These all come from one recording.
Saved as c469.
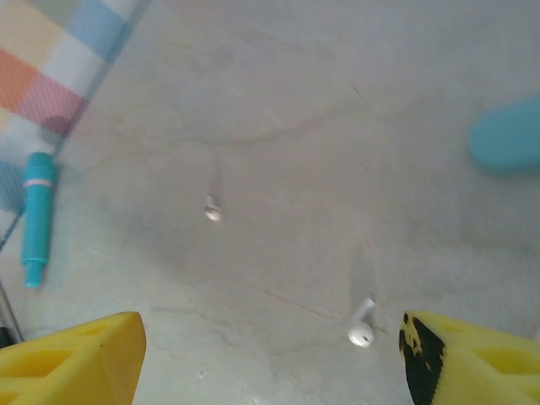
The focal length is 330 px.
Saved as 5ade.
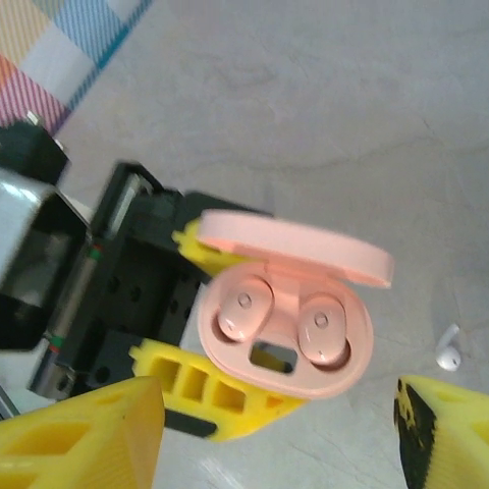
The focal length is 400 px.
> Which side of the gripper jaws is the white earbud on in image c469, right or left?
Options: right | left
right
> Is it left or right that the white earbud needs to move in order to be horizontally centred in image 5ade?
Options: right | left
left
